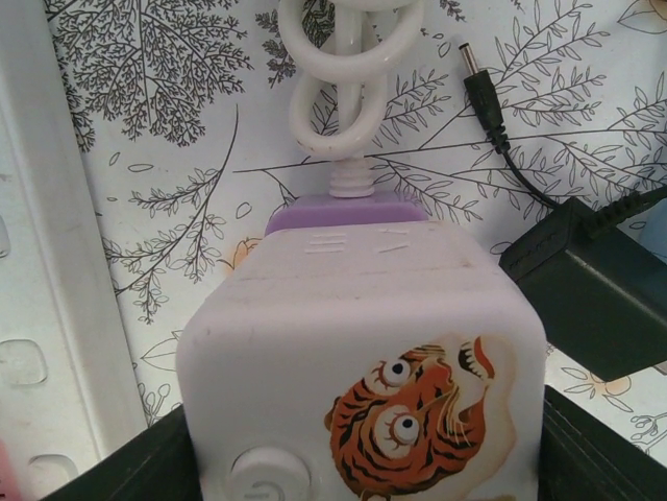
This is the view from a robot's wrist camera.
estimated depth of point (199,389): 3 in
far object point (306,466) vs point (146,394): point (146,394)
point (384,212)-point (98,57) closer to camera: point (384,212)
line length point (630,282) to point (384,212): 3 in
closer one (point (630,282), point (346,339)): point (346,339)
